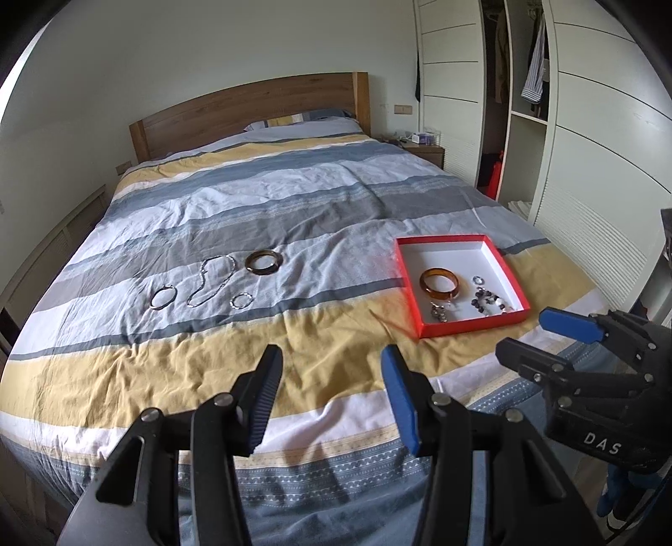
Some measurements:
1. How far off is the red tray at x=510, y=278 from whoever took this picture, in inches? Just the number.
15
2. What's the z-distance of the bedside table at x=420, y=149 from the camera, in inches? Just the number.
65
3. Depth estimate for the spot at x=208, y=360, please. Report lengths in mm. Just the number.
345
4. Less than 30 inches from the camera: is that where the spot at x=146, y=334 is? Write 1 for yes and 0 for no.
1
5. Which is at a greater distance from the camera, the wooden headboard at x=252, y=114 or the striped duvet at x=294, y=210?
wooden headboard
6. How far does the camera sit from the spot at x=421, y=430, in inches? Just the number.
3
